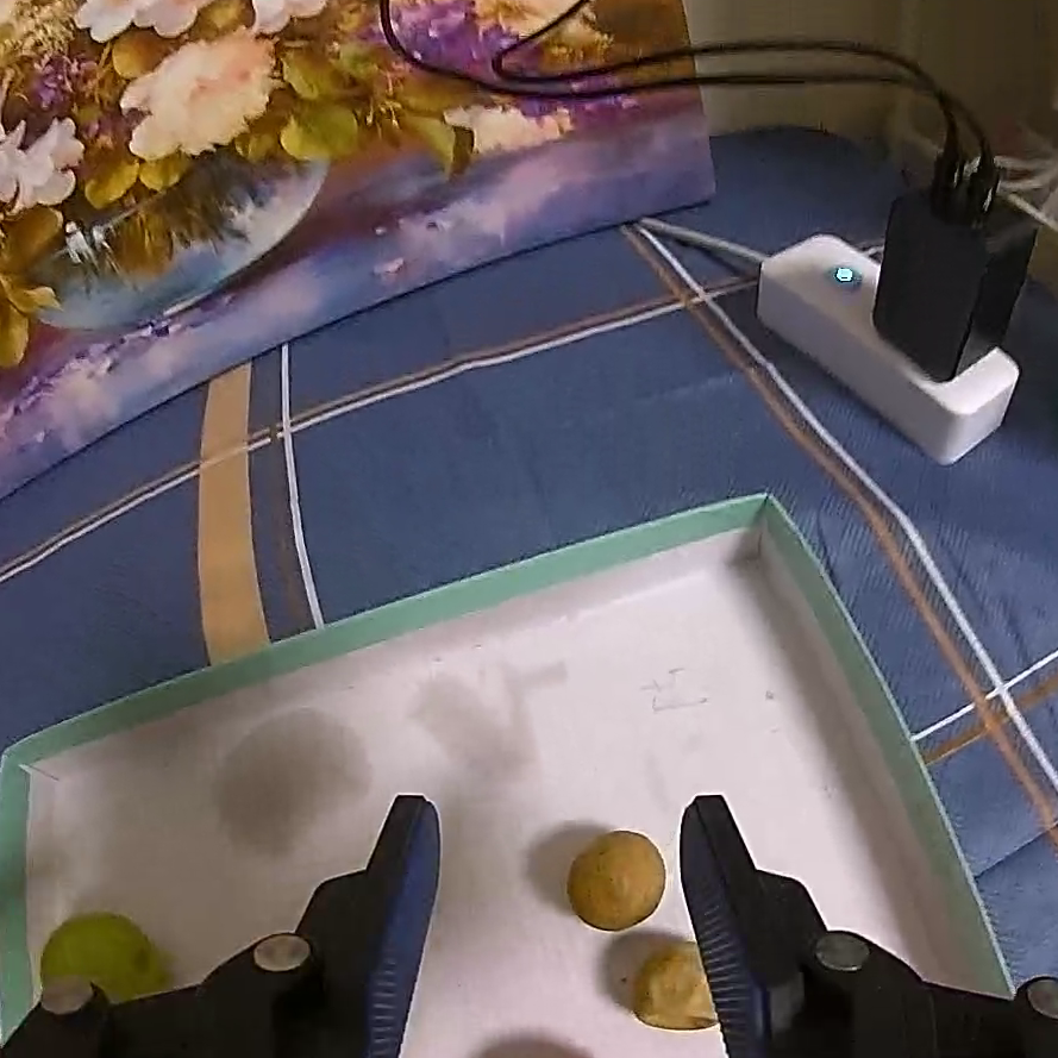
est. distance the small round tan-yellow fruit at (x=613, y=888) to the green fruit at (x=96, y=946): 0.153 m.
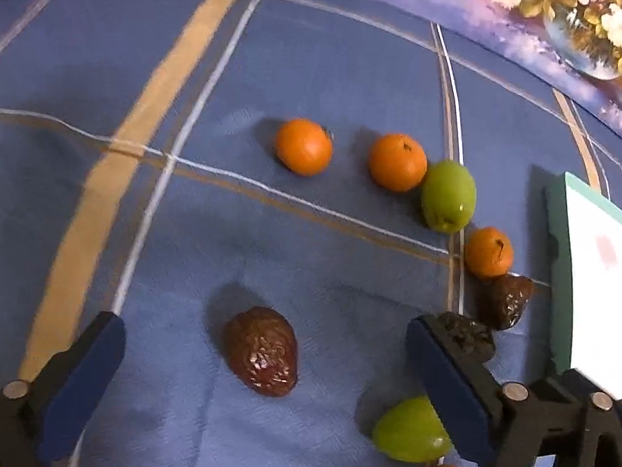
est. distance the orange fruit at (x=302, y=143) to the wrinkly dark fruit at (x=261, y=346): 0.112 m.
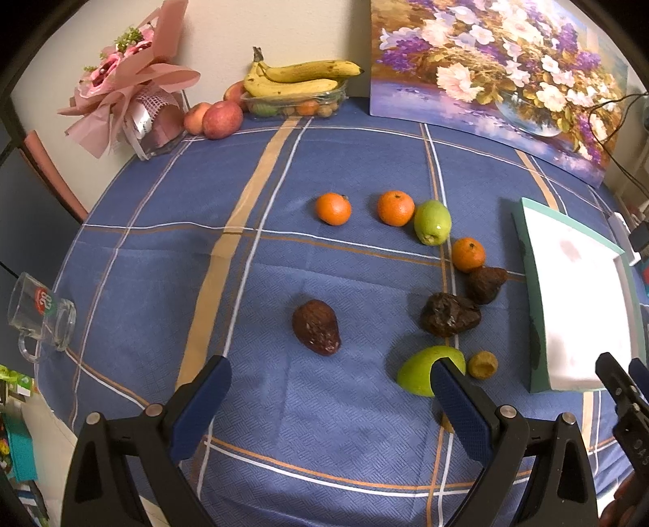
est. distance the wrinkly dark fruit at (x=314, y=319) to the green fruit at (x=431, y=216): 0.142 m.
